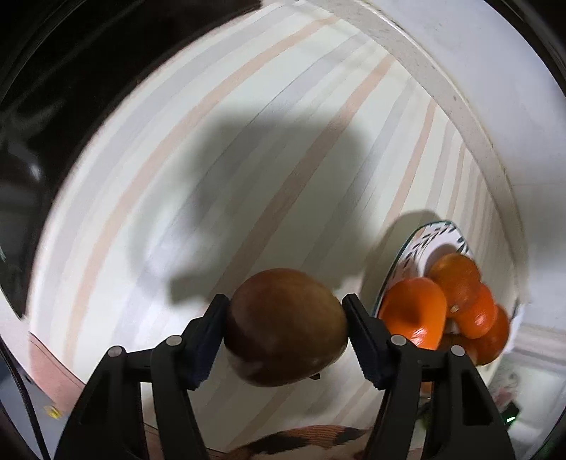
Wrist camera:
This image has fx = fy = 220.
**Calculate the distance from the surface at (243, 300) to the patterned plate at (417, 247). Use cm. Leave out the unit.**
13.5

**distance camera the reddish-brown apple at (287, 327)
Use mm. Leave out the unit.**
83

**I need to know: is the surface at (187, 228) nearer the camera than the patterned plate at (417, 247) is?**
yes

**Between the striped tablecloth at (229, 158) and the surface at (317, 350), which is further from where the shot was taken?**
striped tablecloth at (229, 158)

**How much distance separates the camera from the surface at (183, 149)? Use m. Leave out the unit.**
0.114

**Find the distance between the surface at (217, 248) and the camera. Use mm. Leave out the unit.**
120

